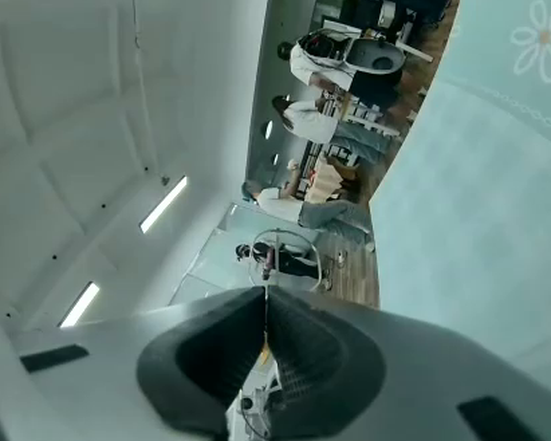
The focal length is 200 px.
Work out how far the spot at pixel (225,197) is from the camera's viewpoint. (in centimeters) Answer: 464.5 centimeters
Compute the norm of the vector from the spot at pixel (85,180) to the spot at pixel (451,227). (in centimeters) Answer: 356.6 centimeters
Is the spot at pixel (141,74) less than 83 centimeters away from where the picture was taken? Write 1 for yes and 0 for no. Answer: 0
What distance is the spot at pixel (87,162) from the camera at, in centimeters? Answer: 210.4 centimeters
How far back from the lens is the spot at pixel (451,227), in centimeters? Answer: 30.7 centimeters
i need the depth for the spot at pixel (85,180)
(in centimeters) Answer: 216.1 centimeters
